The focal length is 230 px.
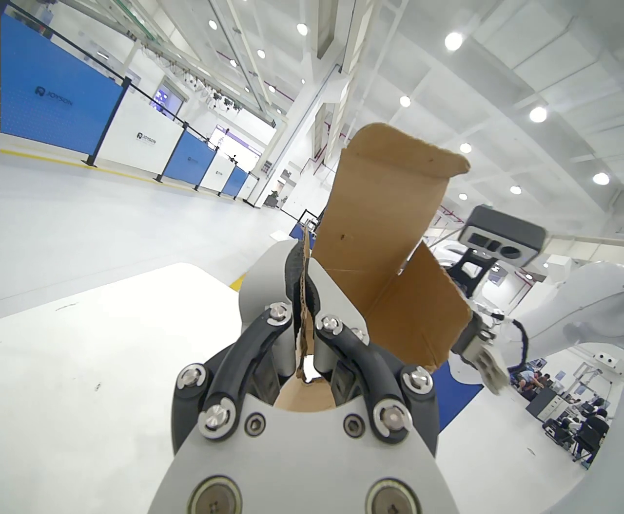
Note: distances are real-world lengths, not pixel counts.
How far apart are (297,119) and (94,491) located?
6.146m

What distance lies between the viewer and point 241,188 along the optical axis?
251.39 inches

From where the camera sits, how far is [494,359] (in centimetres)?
18.6

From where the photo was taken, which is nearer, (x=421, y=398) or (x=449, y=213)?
(x=421, y=398)

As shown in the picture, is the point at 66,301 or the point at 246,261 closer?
the point at 66,301

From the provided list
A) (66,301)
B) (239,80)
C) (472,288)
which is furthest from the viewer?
(239,80)

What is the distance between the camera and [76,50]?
214.6 cm

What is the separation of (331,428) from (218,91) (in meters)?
7.635

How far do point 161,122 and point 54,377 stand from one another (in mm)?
4390

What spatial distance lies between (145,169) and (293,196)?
4006mm

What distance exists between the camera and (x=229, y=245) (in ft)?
10.807

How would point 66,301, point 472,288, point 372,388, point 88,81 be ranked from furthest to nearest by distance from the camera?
point 88,81
point 66,301
point 472,288
point 372,388

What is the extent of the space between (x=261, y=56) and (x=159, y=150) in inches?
147.11

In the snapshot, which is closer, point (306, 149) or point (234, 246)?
point (234, 246)

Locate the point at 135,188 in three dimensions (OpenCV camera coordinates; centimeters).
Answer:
(-225.8, -100.3, 303.1)

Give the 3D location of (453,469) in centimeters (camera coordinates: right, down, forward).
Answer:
(126.5, 175.2, 181.7)

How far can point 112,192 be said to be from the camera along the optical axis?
8.197ft

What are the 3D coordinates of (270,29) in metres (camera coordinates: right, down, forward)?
(-0.685, -4.839, 4.546)

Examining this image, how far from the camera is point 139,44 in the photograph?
4.207 m

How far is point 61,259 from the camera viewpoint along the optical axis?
1290 mm

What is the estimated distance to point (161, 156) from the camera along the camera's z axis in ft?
12.543

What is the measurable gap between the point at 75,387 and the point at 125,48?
255.91 inches

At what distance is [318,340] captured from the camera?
87mm
